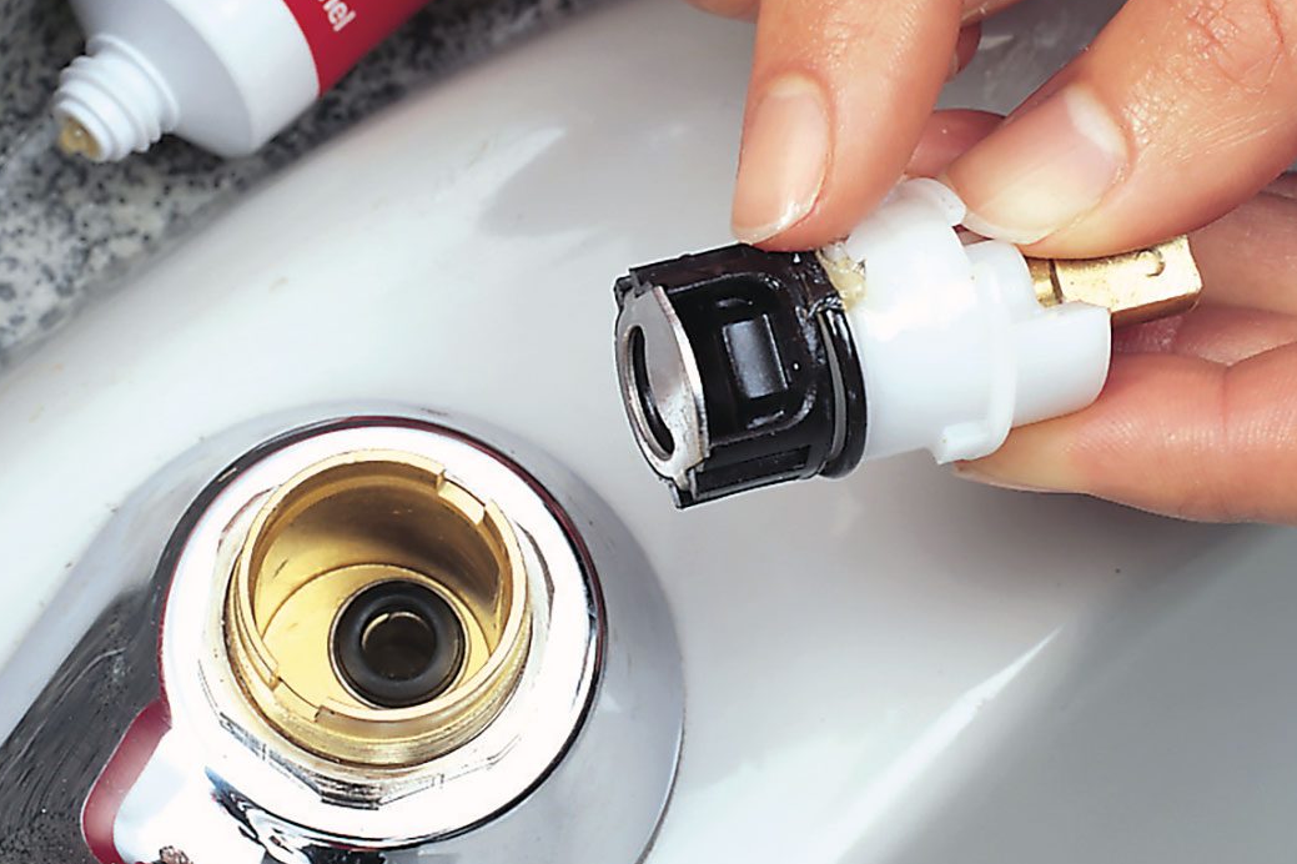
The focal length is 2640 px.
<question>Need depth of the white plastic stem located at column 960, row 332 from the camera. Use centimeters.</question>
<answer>21.7 cm.</answer>
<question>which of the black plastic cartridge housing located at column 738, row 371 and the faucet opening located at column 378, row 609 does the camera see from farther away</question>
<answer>The faucet opening.</answer>
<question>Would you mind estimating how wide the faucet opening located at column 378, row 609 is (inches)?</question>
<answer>1.1 in.</answer>
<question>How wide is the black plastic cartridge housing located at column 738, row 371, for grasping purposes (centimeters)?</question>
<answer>2.0 cm.</answer>
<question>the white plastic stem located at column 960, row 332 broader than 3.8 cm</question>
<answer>No.</answer>
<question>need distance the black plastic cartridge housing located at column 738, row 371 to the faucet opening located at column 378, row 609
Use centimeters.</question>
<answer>5.3 cm.</answer>
